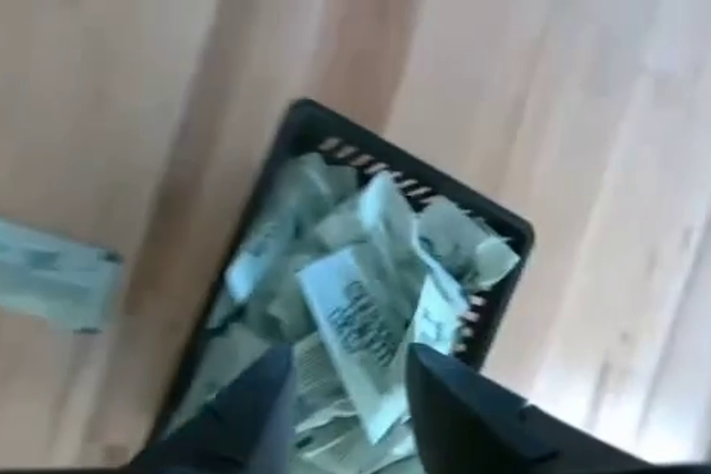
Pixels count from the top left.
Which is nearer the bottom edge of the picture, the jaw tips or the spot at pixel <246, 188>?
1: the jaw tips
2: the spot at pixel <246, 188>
1: the jaw tips

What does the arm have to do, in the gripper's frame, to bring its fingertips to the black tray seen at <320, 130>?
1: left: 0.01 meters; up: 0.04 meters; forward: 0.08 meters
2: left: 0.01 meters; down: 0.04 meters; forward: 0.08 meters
1: left: 0.01 meters; up: 0.04 meters; forward: 0.08 meters

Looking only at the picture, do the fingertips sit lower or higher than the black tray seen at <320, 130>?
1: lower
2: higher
1: lower

